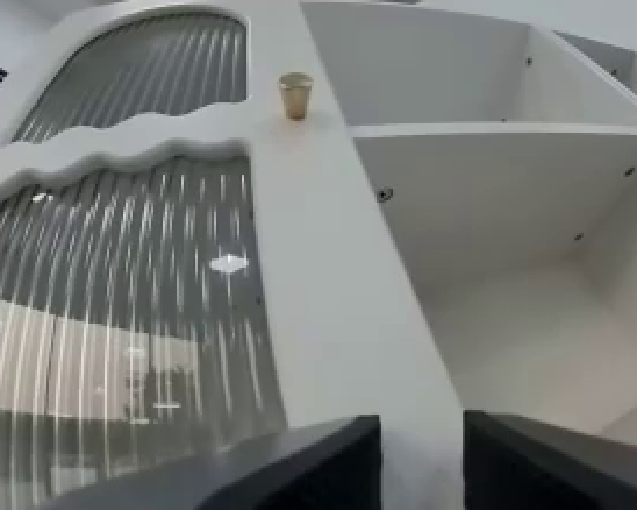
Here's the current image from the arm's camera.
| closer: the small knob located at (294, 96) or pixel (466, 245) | the small knob located at (294, 96) |
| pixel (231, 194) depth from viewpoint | 17 cm |
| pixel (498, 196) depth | 30 cm |
